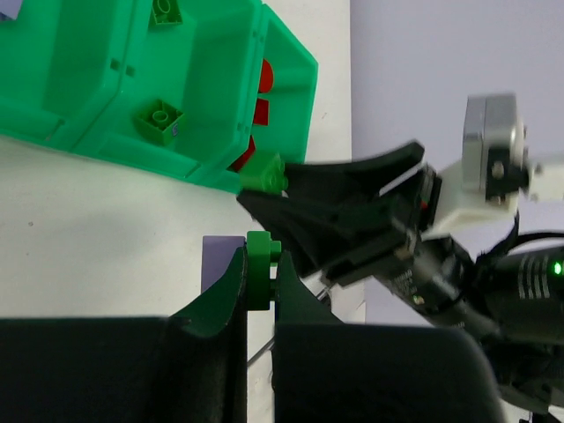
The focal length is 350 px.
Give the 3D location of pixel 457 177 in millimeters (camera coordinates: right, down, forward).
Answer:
(101, -21, 195)

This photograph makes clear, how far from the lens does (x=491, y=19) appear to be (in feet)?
1.846

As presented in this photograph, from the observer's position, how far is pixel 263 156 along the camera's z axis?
254 millimetres

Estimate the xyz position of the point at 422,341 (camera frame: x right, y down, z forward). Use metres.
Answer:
(0.014, 0.012, 0.033)

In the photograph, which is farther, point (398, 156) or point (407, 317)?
point (407, 317)

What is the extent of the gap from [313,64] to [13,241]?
346 millimetres

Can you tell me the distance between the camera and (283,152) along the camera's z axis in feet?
1.386

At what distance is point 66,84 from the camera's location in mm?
232

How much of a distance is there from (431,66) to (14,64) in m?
0.629

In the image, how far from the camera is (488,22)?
0.565 m

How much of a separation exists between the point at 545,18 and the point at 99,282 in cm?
71.1

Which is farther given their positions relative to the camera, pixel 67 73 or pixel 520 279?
pixel 67 73

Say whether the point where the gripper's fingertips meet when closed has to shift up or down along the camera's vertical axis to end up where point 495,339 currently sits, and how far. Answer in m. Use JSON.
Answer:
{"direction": "down", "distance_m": 0.071}

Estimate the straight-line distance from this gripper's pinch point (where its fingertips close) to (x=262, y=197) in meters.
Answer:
0.093

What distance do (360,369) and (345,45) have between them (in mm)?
709

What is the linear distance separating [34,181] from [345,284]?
0.239m

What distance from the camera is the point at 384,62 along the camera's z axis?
2.191ft

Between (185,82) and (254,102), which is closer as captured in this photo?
(254,102)

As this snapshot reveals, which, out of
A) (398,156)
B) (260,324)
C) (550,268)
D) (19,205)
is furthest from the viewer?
(19,205)

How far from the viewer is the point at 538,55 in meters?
0.545

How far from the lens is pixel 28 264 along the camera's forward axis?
255 mm

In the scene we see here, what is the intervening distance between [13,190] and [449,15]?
26.73 inches

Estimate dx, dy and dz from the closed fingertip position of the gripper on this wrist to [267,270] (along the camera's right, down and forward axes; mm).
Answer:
(1, 2, -28)

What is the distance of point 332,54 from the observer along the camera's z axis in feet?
1.997

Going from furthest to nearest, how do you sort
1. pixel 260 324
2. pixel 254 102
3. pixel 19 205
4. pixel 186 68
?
pixel 186 68 > pixel 254 102 > pixel 19 205 > pixel 260 324

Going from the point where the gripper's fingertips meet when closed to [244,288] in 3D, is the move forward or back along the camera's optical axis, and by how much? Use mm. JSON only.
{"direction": "back", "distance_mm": 50}

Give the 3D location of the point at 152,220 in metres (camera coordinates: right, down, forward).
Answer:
(-0.127, 0.007, 0.340)
